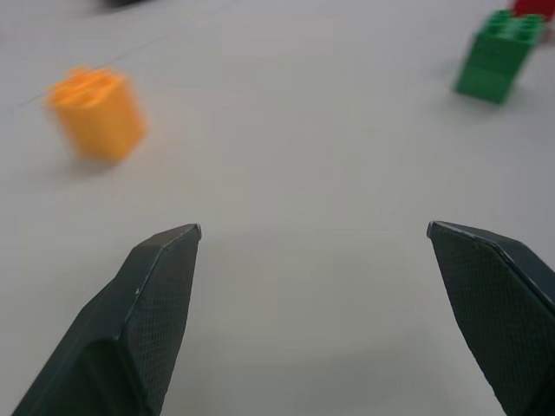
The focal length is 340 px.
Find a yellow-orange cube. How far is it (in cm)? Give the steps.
Location: (97, 113)
Edges: (73, 69), (127, 155)
Size in pixels = √((127 - 73)² + (155 - 69)²) = 102 px
True size ≈ 5.6 cm
Depth = focal length · true size / size in pixels = 340 · 5.6 / 102 = 18.7 cm
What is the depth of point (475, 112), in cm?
20.7
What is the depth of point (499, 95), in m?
0.212
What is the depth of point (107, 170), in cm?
19.4
